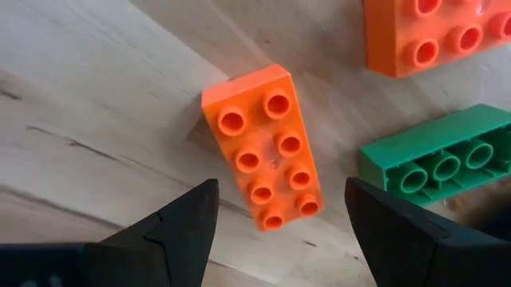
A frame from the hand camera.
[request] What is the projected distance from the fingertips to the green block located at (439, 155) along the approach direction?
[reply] About 0.8 cm.
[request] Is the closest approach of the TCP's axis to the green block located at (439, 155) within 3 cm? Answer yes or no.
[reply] No.
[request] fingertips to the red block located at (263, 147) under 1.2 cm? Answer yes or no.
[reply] No.
